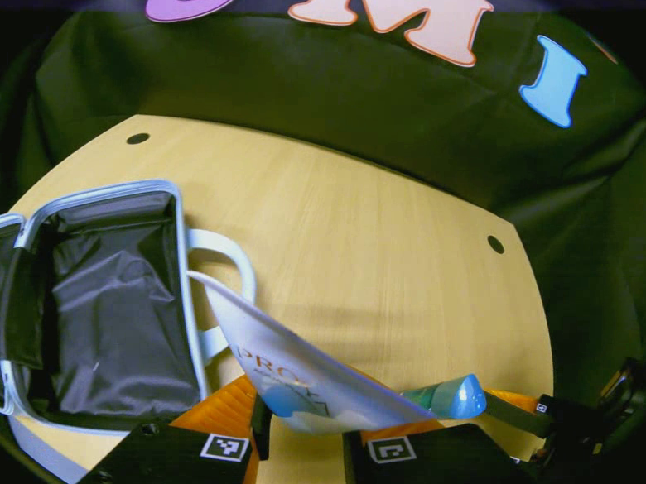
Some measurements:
From where the picture was taken, the spot at (x=293, y=198) is about 0.425 m away.
Measured from the camera, the closer of the spot at (x=232, y=288) and the spot at (x=171, y=333) is the spot at (x=171, y=333).
The spot at (x=349, y=69) sits 0.368 m from the camera.
From where the picture was taken, the spot at (x=136, y=126) is about 0.477 m away.
The spot at (x=355, y=129) and the spot at (x=320, y=409) differ in depth, and the closer of them is the spot at (x=320, y=409).
Taking depth into account, the spot at (x=349, y=69) and the spot at (x=355, y=129) are 0.147 m apart.
